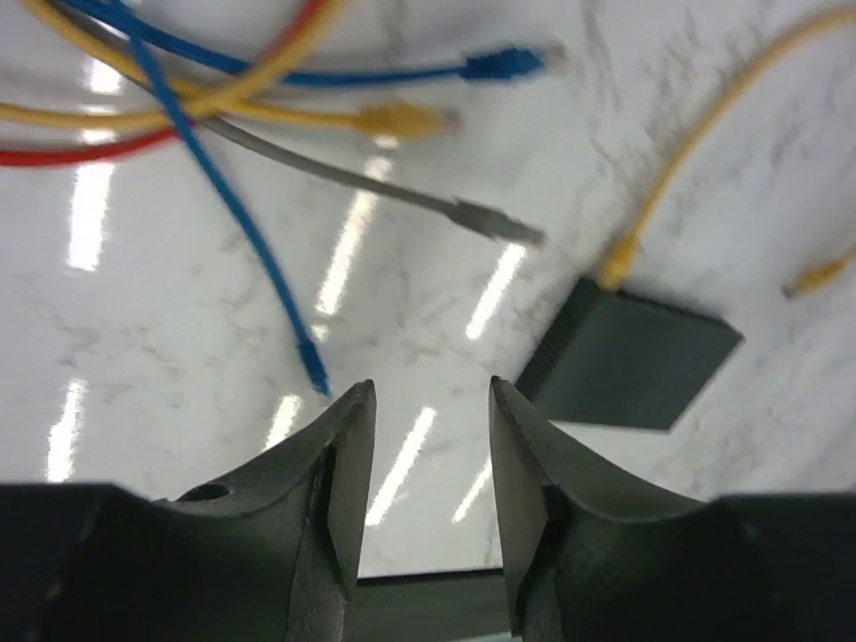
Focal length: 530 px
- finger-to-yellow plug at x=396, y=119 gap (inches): 4.6
